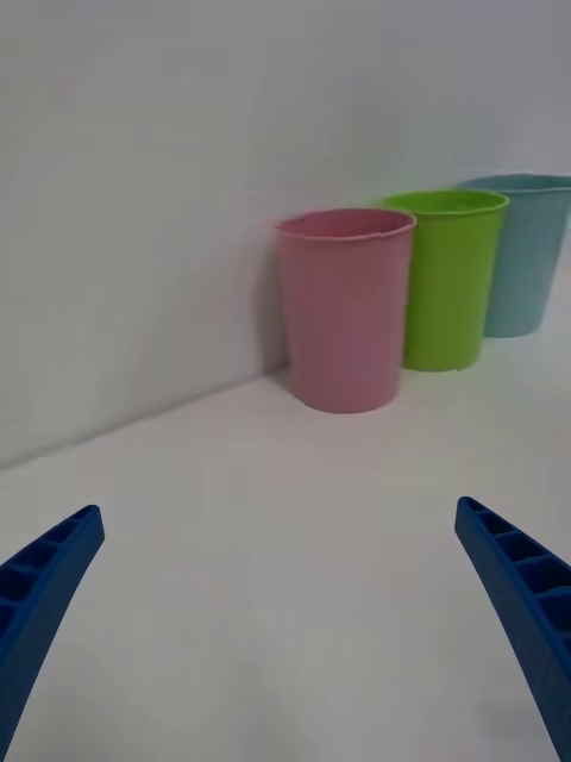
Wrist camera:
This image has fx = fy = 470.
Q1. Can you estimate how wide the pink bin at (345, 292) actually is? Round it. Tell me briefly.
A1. My estimate is 0.14 metres.

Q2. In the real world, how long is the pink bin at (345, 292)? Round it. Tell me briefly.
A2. Maybe 0.27 metres.

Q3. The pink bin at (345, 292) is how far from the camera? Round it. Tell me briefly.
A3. Maybe 0.51 metres.

